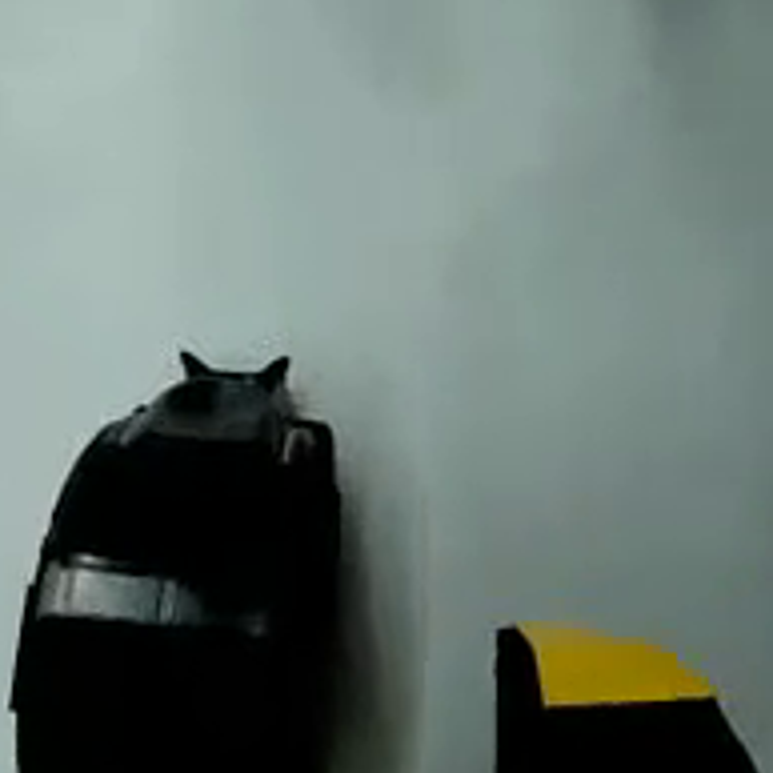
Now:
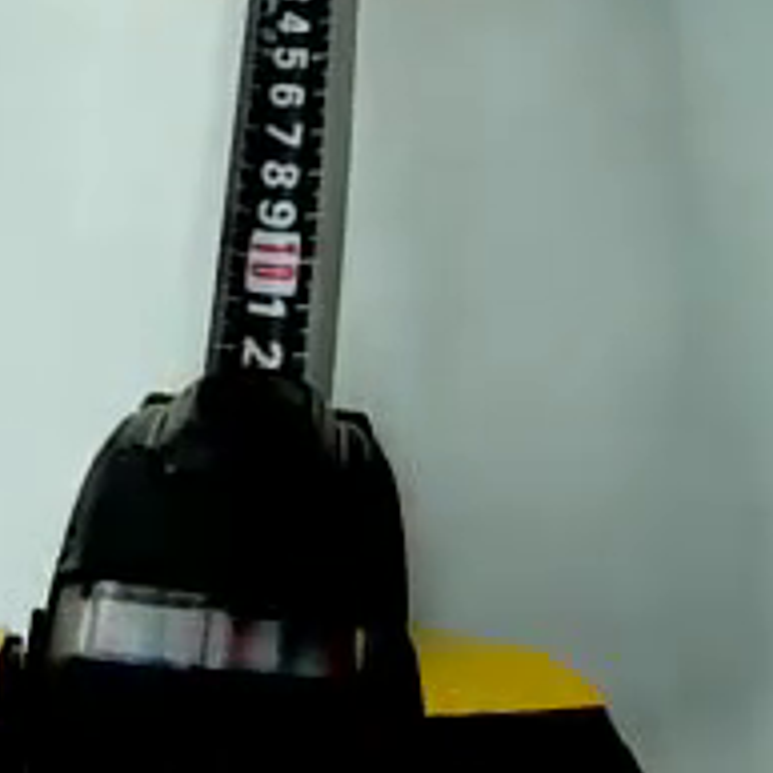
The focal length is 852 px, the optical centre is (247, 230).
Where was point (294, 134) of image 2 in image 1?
moved
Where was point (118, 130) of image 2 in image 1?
[118, 160]
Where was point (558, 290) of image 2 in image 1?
[521, 277]
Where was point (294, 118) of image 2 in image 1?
moved
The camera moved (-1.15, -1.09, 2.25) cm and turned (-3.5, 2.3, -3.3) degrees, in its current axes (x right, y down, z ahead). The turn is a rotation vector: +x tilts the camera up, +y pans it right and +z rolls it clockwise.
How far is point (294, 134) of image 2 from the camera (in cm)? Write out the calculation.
Match in image 1: it moved, so can't triangulate
Depth by eye ≈ 19.4 cm
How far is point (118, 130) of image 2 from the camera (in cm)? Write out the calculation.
Match in image 1: (118, 160)
Lens distortion: small
Without the rotation = (118, 160) rotated by (3.5, -2.3, 3.3) degrees = (88, 98)
Parallax in y = 98 - 130 = -32 px
Pixels from centre = 98 - 230 = -132 px
Depth = (focal length × move down - pixels from centre × move ahead) / parallax = (852 × (-1.09) - (-132) × 2.25) / (-32) = (-928.68 - (-297)) / (-32) = -631.68 / (-32) = 19.7 cm
